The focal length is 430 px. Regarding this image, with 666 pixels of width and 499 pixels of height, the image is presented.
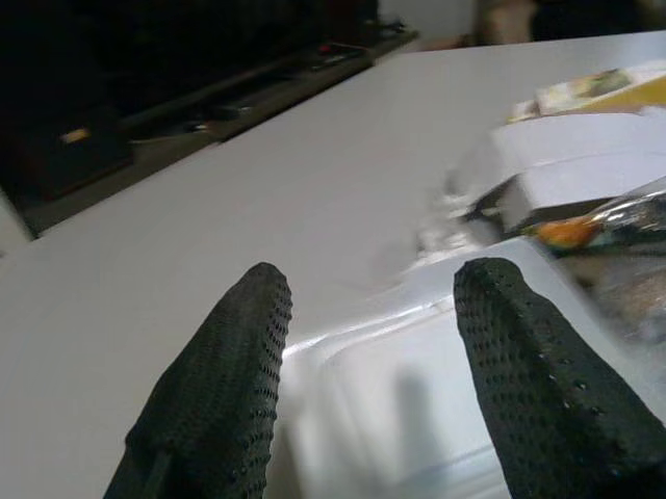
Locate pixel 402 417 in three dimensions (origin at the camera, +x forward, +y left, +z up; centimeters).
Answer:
(17.9, -2.7, -7.0)

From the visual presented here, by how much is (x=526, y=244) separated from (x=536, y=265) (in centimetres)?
1.5

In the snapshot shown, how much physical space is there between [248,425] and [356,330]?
0.15 m

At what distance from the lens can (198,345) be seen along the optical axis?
69 millimetres

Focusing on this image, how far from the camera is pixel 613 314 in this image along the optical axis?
21.6 centimetres

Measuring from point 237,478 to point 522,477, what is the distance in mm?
46

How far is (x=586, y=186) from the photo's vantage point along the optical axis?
28.6 cm

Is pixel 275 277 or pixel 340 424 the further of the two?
pixel 340 424

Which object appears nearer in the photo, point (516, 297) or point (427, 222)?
point (516, 297)

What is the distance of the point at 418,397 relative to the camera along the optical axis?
184mm

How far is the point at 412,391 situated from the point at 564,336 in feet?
0.42

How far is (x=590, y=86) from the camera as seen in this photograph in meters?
0.45

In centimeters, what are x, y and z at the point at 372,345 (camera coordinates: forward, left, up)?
(20.7, -1.7, -4.6)

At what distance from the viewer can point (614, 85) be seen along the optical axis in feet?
1.42

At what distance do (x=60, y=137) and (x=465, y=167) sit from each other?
870mm

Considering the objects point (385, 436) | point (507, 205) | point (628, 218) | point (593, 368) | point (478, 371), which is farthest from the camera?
point (507, 205)

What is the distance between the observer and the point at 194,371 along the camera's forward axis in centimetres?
6.4

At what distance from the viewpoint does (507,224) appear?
0.31 metres

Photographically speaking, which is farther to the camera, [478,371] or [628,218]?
[628,218]

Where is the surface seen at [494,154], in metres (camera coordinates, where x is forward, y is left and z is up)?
(0.353, -0.131, 0.081)

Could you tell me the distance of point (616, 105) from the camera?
1.412 feet

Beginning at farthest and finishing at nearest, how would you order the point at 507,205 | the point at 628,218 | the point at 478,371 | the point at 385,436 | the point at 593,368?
the point at 507,205 → the point at 628,218 → the point at 385,436 → the point at 478,371 → the point at 593,368

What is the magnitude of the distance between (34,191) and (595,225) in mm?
1035
